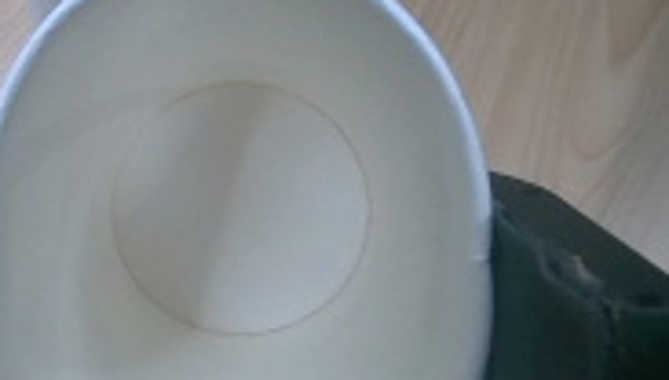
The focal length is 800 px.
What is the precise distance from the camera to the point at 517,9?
322 millimetres

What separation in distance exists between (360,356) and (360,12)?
0.147 feet

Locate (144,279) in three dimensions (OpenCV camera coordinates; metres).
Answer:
(-0.028, 0.013, 0.116)

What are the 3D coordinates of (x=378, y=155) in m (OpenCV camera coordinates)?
(0.005, -0.005, 0.110)

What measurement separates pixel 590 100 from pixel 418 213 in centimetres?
22.4

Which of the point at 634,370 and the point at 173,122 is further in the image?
the point at 173,122

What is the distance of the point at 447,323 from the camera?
102 mm

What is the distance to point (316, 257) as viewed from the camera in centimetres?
11.7

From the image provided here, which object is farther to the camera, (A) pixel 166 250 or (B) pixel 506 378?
(A) pixel 166 250

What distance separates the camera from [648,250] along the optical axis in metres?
0.298

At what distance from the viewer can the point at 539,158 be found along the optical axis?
0.989 ft

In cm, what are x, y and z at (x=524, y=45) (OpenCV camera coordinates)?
(6.7, -5.3, 31.7)

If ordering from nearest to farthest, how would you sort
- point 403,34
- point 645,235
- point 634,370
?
1. point 634,370
2. point 403,34
3. point 645,235

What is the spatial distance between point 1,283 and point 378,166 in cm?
5.2

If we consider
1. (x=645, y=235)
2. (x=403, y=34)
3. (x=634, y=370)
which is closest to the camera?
(x=634, y=370)

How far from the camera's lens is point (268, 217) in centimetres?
11.6

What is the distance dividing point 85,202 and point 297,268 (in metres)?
0.032

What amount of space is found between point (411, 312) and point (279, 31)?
1.58 inches

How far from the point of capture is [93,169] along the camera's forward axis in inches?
4.13

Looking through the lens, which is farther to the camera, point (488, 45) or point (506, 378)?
point (488, 45)

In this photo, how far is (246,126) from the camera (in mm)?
112

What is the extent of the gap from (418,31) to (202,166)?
3.5cm

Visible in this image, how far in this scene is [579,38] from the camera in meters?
0.323
